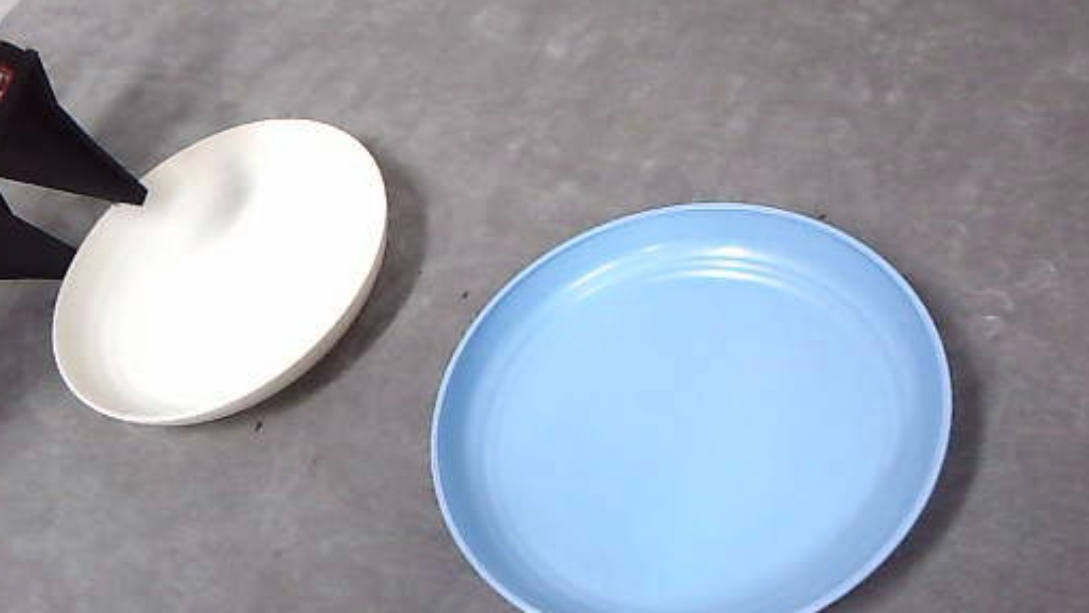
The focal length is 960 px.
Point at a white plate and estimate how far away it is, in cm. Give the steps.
Pixel: (218, 274)
Opposite edges: (84, 402), (366, 148)
Size in pixels = √((366 − 84)² + (402 − 148)²) = 380 px
Physical size ≈ 19.8 cm
Depth = focal length × physical size ÷ size in pixels = 960 × 19.8 ÷ 380 = 50.0 cm
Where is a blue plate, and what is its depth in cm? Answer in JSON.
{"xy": [695, 426], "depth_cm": 38.9}
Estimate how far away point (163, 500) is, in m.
0.477
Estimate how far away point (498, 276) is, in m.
0.472
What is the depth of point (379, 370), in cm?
46.9
